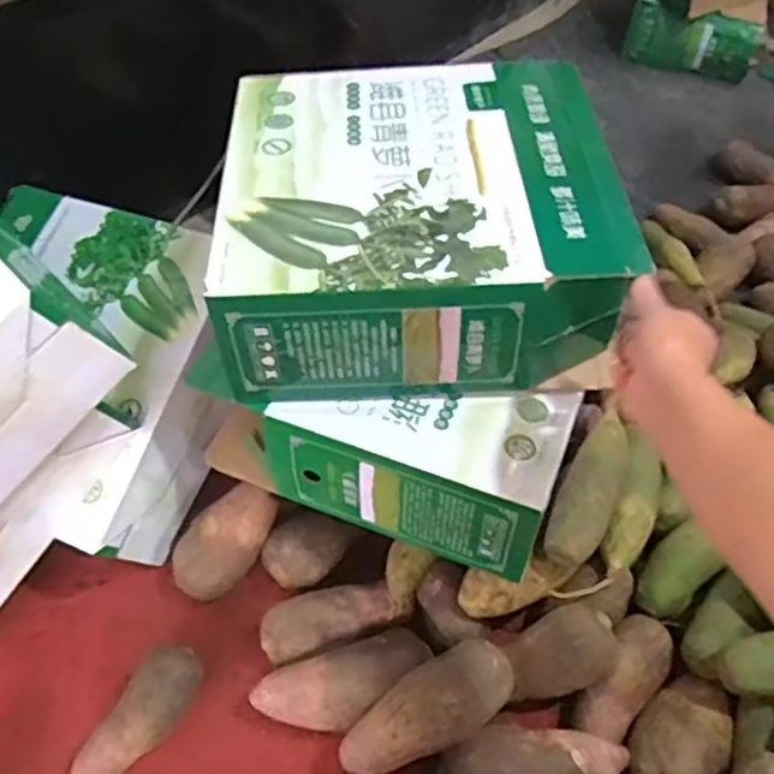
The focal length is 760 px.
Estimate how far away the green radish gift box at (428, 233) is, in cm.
75.7
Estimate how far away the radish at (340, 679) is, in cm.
75.5
